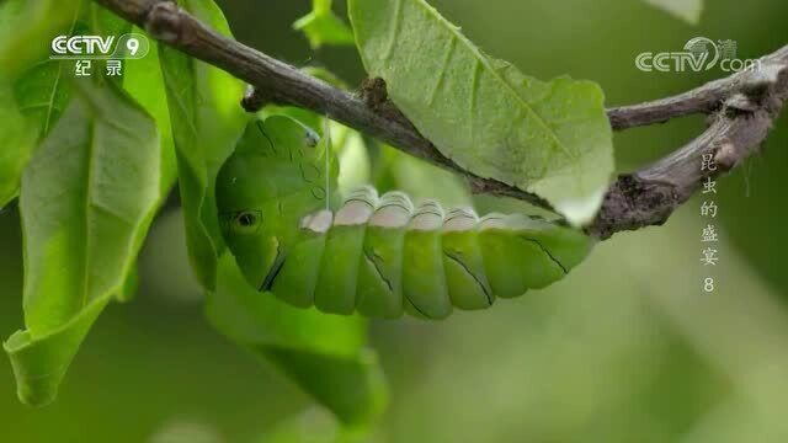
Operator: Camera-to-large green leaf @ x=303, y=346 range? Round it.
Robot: approx. 18 centimeters
